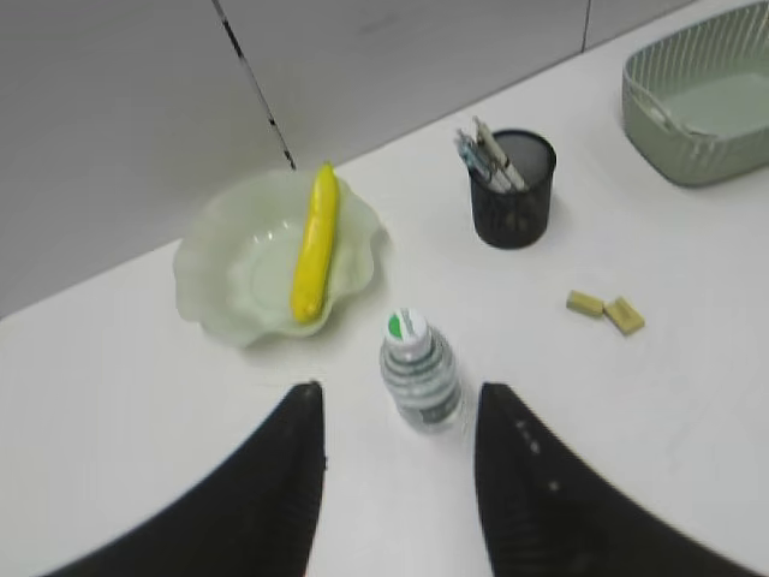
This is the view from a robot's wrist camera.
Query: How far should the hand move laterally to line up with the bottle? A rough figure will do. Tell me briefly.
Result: About 2 centimeters to the right, I think.
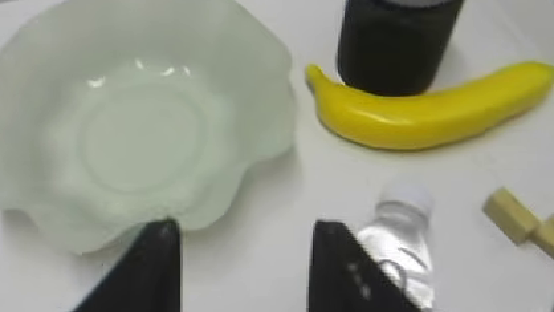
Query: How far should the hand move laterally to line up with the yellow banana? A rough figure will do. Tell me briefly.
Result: About 13 centimeters to the right, I think.
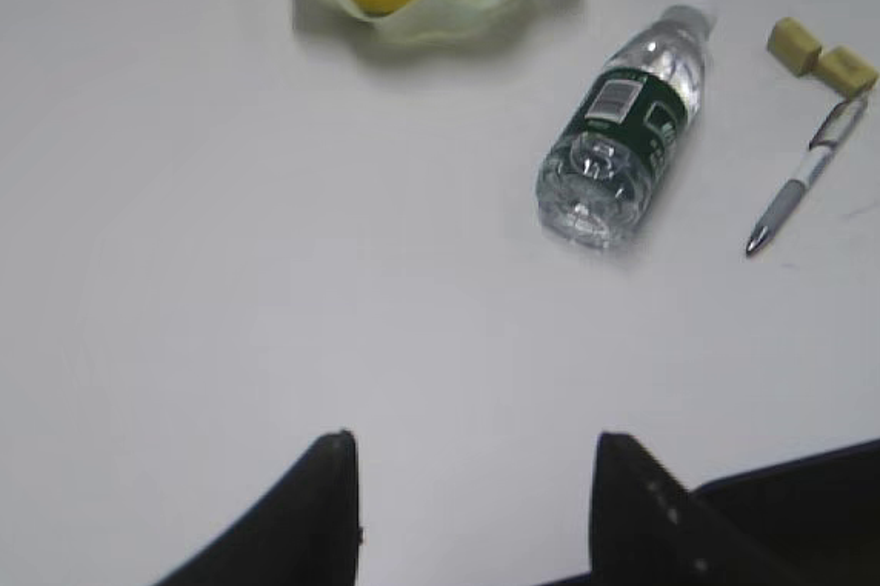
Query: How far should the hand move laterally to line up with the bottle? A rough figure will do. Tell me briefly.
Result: About 8 centimeters to the right, I think.
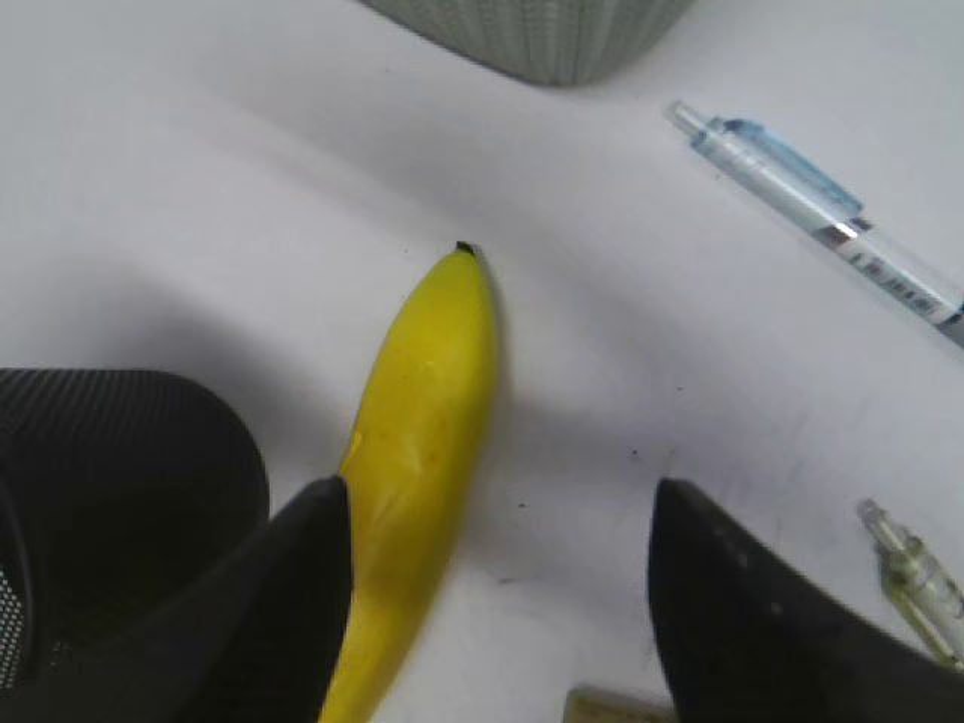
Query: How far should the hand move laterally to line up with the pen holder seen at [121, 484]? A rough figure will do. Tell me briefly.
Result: About 7 centimeters to the left, I think.
